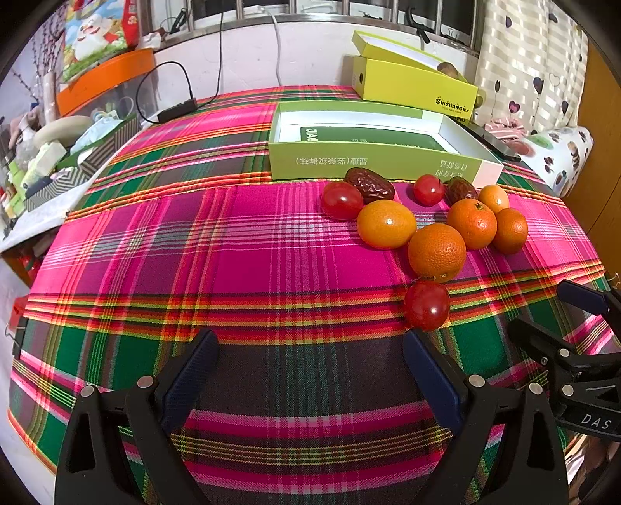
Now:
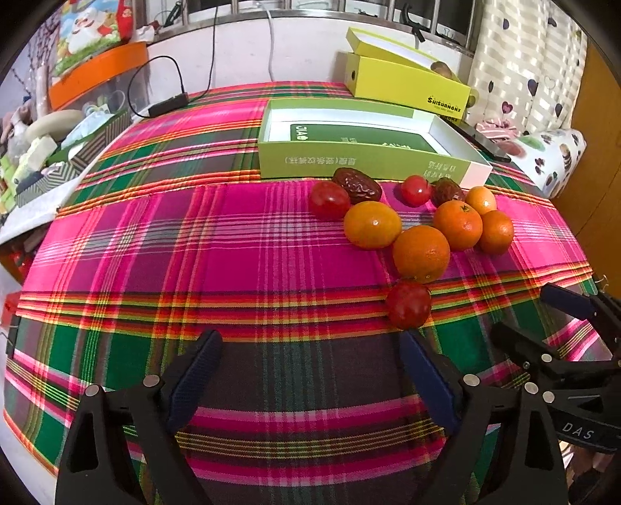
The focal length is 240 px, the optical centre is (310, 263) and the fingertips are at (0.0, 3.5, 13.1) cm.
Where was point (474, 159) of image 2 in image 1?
[485, 158]
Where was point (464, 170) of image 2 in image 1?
[475, 169]
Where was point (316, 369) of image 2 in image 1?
[330, 372]
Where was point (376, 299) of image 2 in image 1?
[391, 300]
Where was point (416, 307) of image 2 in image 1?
[435, 307]
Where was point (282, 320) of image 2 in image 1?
[295, 322]
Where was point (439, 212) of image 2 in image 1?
[453, 211]
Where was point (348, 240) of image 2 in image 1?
[362, 240]
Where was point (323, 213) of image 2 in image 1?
[336, 213]
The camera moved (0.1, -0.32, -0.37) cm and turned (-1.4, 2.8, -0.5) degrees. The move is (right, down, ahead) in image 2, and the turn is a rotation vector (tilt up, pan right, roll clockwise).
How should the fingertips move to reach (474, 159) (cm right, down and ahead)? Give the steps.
Match in image 1: (485, 158)
Lens distortion: too large to triangulate
Depth by eye ~ 21.7 cm
Right of the camera ~ 19.7 cm
Down from the camera ~ -12.5 cm
Offset = (right, down, depth) - fingertips = (19.7, -12.5, 21.7) - (0.0, 3.5, 13.1) = (19.7, -16.0, 8.6) cm
Would closing now pinch that exact spot? no
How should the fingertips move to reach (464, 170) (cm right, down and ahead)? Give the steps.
Match in image 1: (475, 169)
Lens distortion: too large to triangulate
Depth by eye ~ 19.5 cm
Right of the camera ~ 15.8 cm
Down from the camera ~ -9.6 cm
Offset = (right, down, depth) - fingertips = (15.8, -9.6, 19.5) - (0.0, 3.5, 13.1) = (15.8, -13.1, 6.4) cm
Would closing now pinch that exact spot? no
